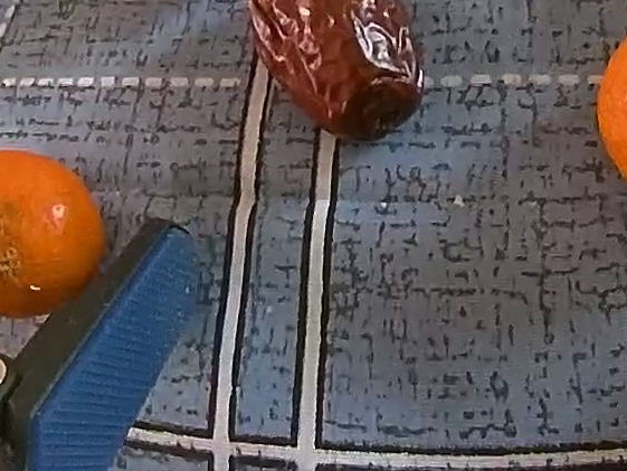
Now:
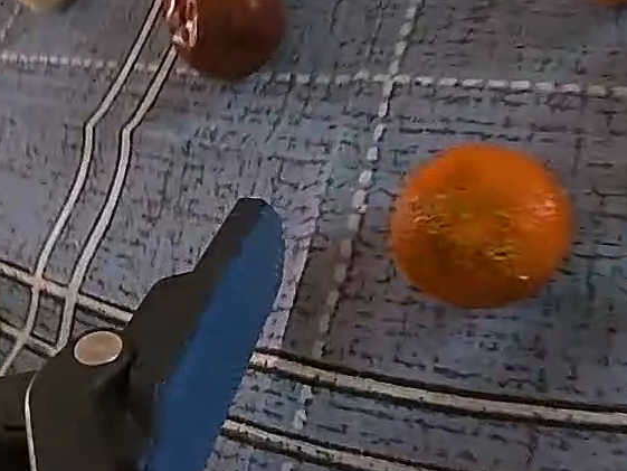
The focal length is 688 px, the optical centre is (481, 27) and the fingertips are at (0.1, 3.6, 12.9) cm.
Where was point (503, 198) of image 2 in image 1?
[8, 205]
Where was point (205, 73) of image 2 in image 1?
out of view
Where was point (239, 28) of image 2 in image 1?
out of view
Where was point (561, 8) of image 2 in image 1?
out of view
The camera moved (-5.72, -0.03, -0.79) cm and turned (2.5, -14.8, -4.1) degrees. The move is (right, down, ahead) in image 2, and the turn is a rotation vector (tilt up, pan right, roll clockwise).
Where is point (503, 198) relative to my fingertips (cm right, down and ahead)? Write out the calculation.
In image 1: (8, 205)
Lens distortion: too large to triangulate
Estimated depth ~ 11.4 cm
Right of the camera = (x - centre x) * depth / focal length = (503 - 481) * 11.4 / 688 = 0.4 cm
Down from the camera = (y - centre y) * depth / focal length = (198 - 27) * 11.4 / 688 = 2.8 cm
From the fingertips = (right, down, depth) - fingertips = (0.4, 2.8, 11.4) - (0.1, 3.6, 12.9) = (0.3, -0.8, -1.5) cm
Between the fingers? maybe
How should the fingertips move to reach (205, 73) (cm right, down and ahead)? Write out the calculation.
In image 1: out of view, so can't triangulate
Estimated depth ~ 15.7 cm
Right of the camera ~ -6.7 cm
Down from the camera ~ 1.1 cm
From the fingertips = (right, down, depth) - fingertips = (-6.7, 1.1, 15.7) - (0.1, 3.6, 12.9) = (-6.8, -2.5, 2.8) cm
Between the fingers? no
